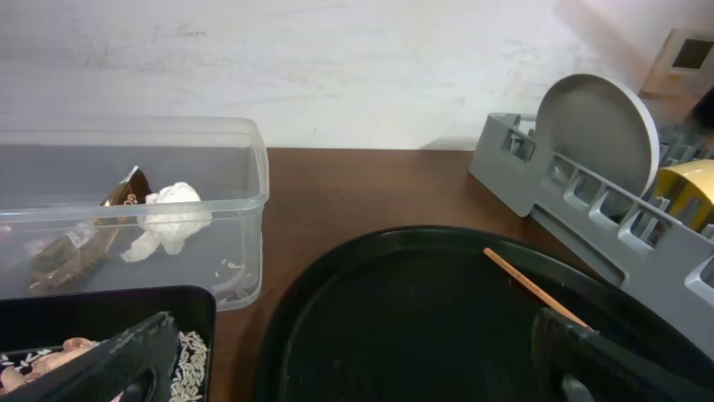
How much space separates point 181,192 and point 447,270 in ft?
0.960

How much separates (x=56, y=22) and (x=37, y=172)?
227 millimetres

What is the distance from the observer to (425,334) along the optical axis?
12.40 inches

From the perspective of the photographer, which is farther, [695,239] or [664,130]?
[664,130]

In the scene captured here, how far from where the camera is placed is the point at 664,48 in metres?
0.716

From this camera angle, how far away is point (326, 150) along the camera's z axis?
64.7 centimetres

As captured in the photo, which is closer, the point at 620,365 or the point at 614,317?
the point at 620,365

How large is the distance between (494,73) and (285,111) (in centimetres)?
39.0

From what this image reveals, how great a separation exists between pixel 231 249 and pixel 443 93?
520 mm

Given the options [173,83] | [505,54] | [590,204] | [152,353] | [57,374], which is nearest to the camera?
[57,374]

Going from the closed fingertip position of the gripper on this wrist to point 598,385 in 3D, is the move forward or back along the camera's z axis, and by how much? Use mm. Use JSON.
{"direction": "back", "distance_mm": 25}

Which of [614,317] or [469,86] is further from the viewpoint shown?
[469,86]

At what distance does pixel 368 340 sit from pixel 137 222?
195 millimetres

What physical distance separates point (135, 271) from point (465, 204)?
42.7 centimetres

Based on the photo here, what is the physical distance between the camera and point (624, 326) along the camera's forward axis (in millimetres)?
347

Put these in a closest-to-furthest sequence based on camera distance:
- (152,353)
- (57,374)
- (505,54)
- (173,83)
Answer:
(57,374) < (152,353) < (173,83) < (505,54)

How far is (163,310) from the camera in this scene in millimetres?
268

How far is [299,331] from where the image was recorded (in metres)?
0.298

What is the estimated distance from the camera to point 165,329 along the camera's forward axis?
89 mm

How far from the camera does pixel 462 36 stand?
61.7 cm

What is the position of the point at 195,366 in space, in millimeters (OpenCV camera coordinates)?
(-114, 116, 253)

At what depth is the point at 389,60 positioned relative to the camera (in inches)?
23.85

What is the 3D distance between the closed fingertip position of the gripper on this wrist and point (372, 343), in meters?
0.221

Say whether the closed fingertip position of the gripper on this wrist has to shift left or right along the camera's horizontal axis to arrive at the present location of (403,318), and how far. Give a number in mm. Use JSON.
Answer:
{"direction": "right", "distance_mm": 42}

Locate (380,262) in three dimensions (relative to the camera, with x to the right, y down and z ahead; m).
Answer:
(0.024, 0.065, 0.385)

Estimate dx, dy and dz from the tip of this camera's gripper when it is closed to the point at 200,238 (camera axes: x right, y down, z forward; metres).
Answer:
(-0.110, -0.008, 0.159)

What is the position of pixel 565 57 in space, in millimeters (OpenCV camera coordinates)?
(396, -276, 687)
